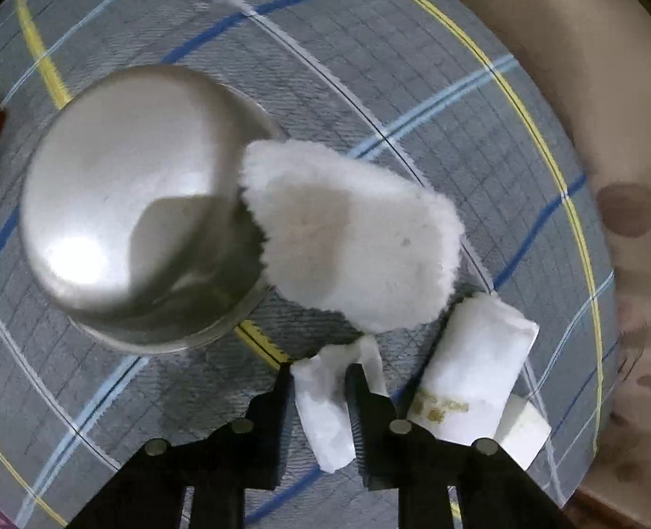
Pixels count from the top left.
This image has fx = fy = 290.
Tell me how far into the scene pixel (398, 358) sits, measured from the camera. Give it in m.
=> 0.136 m
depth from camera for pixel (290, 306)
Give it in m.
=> 0.123 m
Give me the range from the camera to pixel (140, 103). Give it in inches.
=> 2.8 in
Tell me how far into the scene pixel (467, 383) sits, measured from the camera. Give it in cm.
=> 12.0 cm
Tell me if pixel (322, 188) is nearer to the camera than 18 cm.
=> yep
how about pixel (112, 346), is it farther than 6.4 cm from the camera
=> yep
